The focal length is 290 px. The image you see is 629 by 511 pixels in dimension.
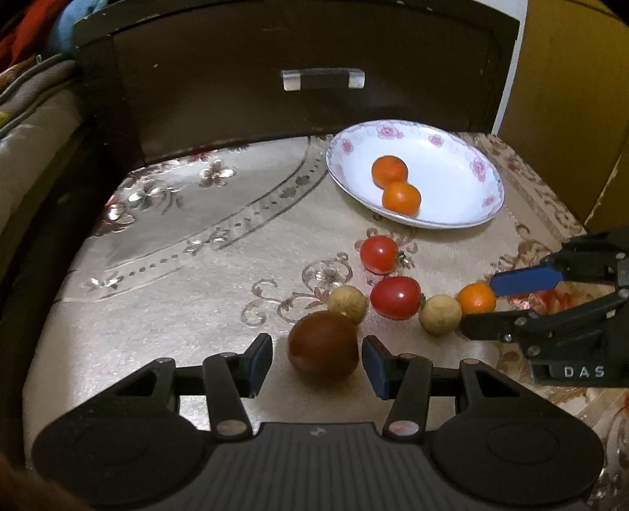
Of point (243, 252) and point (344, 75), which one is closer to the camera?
point (243, 252)

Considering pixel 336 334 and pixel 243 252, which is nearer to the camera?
pixel 336 334

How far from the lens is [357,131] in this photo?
0.973ft

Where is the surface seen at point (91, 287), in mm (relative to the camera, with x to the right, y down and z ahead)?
(-191, 13, 195)

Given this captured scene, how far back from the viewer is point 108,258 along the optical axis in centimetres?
21.7

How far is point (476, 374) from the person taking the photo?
8.0 cm

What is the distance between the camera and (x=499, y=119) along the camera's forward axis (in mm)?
744

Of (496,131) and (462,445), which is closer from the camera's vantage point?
(462,445)

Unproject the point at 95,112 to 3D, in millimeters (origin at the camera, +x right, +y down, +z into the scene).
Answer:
(-255, -186, 227)

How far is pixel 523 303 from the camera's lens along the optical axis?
197 mm

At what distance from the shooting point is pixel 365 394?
6.48 inches

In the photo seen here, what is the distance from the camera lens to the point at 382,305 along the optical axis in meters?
0.186

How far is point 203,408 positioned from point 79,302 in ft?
0.470

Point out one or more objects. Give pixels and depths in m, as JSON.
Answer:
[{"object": "beige embroidered counter", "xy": [189, 275], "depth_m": 0.215}, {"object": "white floral-rimmed plate", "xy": [464, 173], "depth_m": 0.280}, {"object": "dark red round tomato", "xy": [323, 346], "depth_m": 0.147}]

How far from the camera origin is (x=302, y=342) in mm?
151

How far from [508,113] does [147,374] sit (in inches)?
43.07

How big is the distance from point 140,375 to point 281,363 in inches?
4.22

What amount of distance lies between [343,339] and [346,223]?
129 mm
